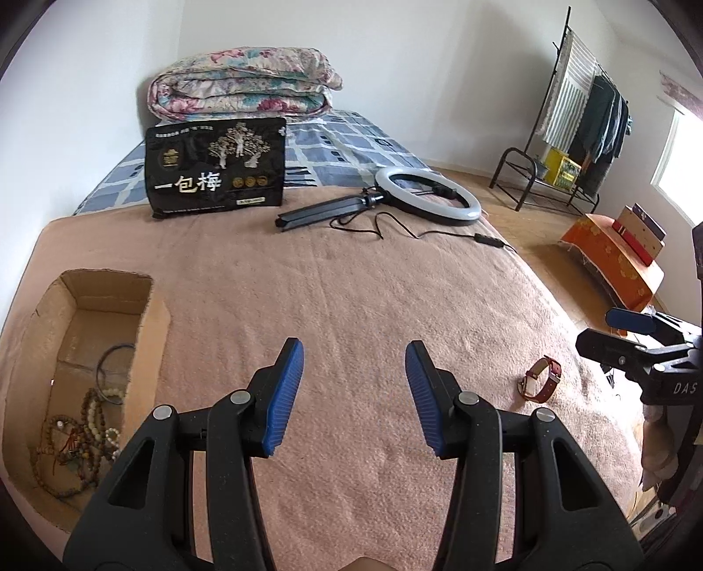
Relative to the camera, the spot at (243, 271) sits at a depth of 0.324 m.
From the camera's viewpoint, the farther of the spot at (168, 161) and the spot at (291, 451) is the spot at (168, 161).
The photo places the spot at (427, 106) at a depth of 1.446 m.
